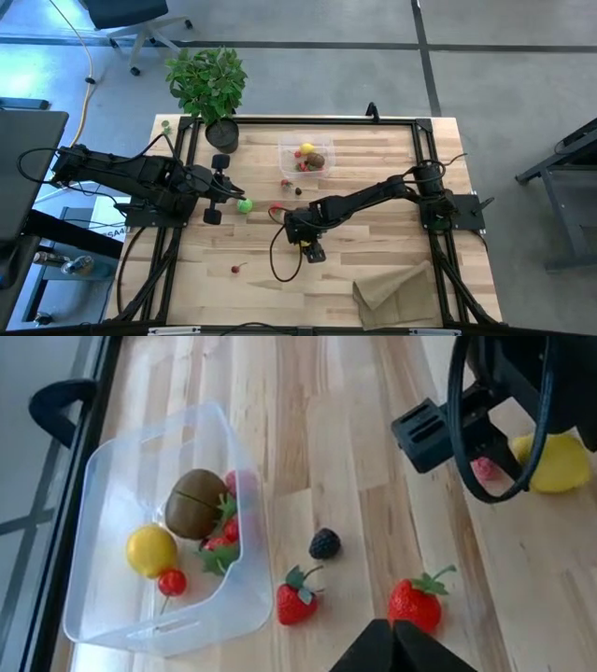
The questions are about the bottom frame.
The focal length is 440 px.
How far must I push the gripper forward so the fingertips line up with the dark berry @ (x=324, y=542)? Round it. 24 centimeters
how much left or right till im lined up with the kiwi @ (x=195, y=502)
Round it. 15 centimeters left
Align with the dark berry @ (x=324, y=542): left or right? left
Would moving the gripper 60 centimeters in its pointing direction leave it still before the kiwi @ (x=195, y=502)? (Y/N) N
